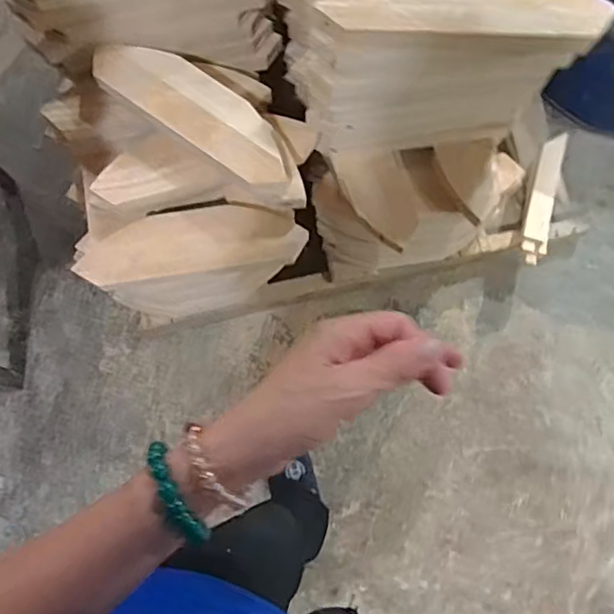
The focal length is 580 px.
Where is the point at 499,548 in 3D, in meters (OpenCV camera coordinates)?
(0.368, 0.462, 1.153)

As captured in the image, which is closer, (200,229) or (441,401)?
(200,229)

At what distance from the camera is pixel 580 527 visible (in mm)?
1163

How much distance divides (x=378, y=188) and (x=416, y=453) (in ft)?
1.90

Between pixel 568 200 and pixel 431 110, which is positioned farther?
pixel 568 200

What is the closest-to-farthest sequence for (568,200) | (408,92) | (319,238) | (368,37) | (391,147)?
(368,37) < (408,92) < (391,147) < (319,238) < (568,200)

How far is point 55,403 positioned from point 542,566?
101.2 cm

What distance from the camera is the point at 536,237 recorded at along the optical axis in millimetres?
1153

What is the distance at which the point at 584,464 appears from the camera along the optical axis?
3.910ft

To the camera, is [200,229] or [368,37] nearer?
[368,37]

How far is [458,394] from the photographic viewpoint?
46.91 inches

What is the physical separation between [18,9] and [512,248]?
38.75 inches

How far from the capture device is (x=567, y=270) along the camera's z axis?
1284 millimetres

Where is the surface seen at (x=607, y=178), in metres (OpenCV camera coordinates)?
(0.672, -0.289, 1.311)

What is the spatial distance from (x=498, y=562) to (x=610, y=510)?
0.801 ft

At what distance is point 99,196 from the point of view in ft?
2.59

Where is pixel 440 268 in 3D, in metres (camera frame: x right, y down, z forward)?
(0.277, -0.081, 1.213)

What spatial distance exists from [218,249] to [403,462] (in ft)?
2.08

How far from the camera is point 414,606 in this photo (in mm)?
1130

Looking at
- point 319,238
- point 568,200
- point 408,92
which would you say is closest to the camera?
point 408,92

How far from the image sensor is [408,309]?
125.0 centimetres

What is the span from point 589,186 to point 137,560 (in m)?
1.30

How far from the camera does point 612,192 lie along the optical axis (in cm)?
131.2
